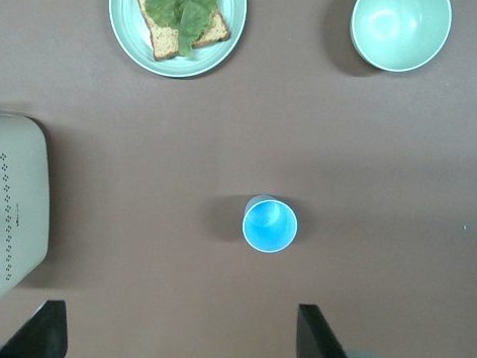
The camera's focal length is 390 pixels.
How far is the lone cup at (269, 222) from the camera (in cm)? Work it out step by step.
True span ≈ 8.8 cm
Edge pixels: (258, 251), (279, 200)
Span in pixels = √((279 − 258)² + (251 − 200)²) = 55 px
Distance = focal length × true span ÷ span in pixels = 390 × 8.8 ÷ 55 = 62.4 cm
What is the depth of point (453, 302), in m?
0.658
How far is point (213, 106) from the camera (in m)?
0.610
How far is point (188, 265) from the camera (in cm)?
65.5
